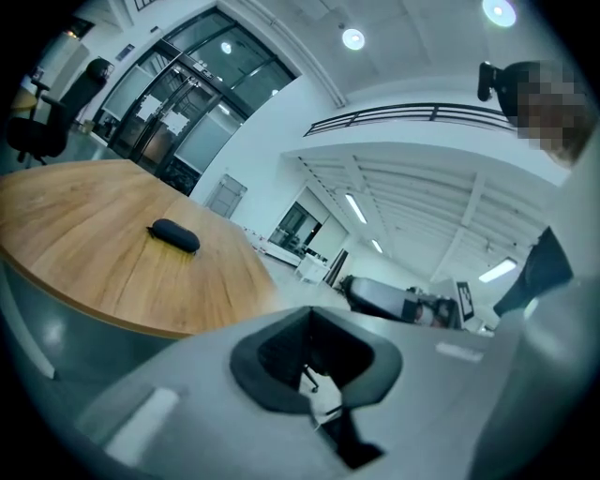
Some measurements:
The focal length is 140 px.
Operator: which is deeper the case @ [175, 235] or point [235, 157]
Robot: It would be point [235, 157].
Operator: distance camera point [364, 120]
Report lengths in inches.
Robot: The depth is 76.3 inches.
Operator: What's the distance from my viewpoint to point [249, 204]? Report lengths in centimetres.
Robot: 329.1 centimetres or so.
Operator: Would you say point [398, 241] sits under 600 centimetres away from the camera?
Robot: Yes.
